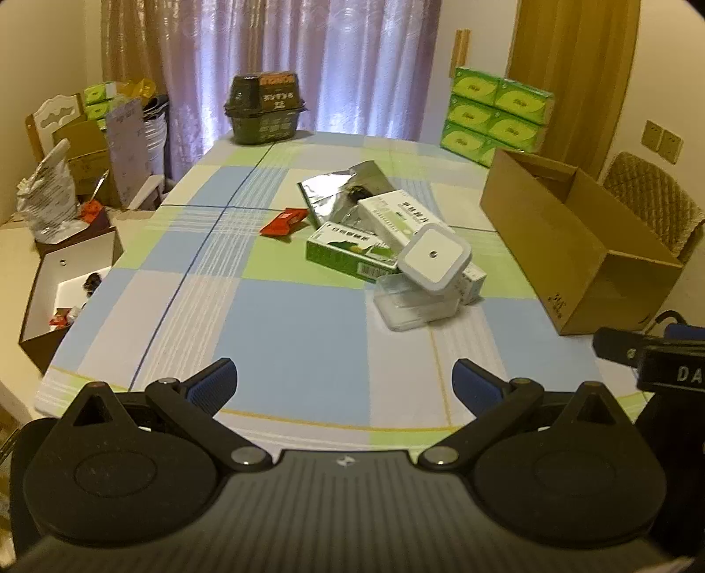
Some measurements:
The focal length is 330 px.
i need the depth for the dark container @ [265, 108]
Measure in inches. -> 26.0 inches or so.
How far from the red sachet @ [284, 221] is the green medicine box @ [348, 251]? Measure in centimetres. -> They're about 11.6 centimetres apart.
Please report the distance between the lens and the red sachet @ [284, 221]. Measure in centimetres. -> That's 44.7 centimetres.
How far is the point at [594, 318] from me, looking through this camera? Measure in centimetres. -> Approximately 33.1 centimetres.
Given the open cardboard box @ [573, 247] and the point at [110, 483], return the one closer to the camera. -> The point at [110, 483], it seems.
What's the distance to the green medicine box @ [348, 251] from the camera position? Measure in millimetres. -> Somewhere near 389 millimetres.
